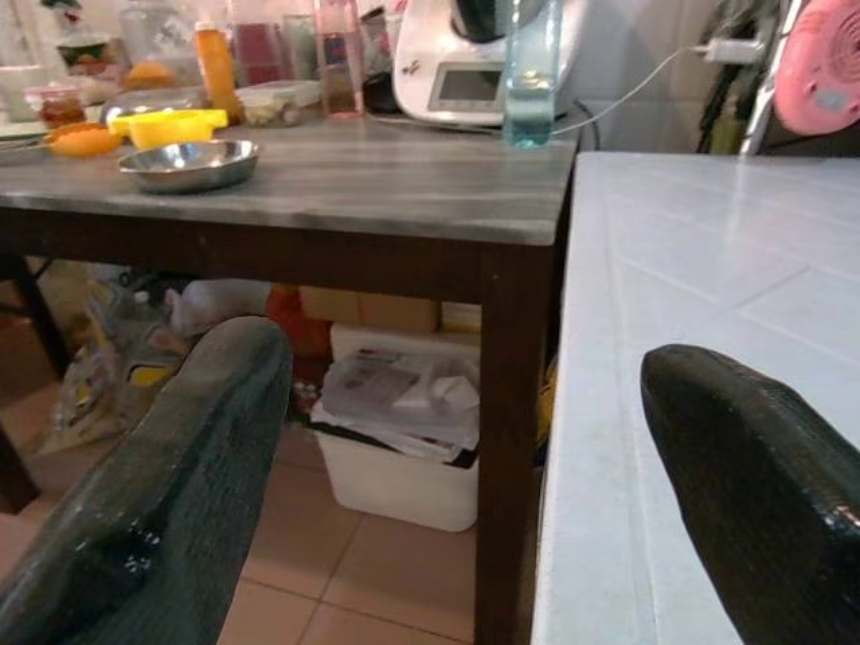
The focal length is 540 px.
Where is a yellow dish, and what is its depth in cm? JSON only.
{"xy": [168, 125], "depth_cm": 67.2}
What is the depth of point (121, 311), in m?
1.237
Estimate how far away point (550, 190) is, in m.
0.543
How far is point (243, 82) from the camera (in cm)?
104.1
